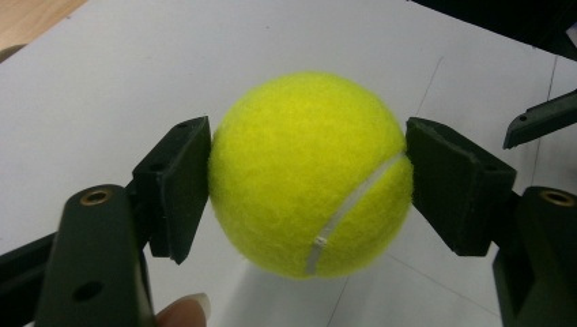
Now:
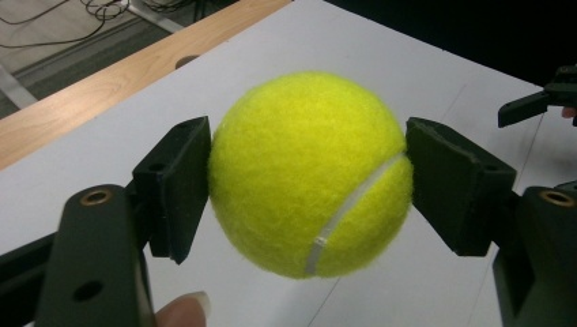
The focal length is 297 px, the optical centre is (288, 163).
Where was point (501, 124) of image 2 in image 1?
[510, 145]
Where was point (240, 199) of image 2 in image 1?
moved
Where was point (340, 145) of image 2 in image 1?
moved
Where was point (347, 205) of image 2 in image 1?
moved
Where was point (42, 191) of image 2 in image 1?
out of view
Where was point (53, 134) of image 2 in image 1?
out of view
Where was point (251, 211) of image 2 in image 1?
moved
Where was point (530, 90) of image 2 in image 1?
[526, 56]
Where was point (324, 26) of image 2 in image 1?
out of view
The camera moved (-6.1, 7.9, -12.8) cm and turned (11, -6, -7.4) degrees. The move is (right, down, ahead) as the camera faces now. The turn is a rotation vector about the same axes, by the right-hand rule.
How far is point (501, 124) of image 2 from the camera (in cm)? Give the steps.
Same point in image 1: (510, 145)
Lens distortion: small
With the camera's turn undone = (510, 145) rotated by (-11, 6, 7.4) degrees = (564, 237)
Parallax in y = 237 - 124 = 113 px
Pixels from centre = 237 - 163 = 74 px
Depth = (focal length · move down - pixels from centre · move ahead) / parallax = (297 · 7.9 - 74 · (-12.8)) / 113 = (2346.3 - (-947.2)) / 113 = 3293.5 / 113 = 29.1 cm
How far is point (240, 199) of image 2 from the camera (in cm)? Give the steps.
Same point in image 1: it moved, so can't triangulate
Depth by eye ≈ 7.1 cm
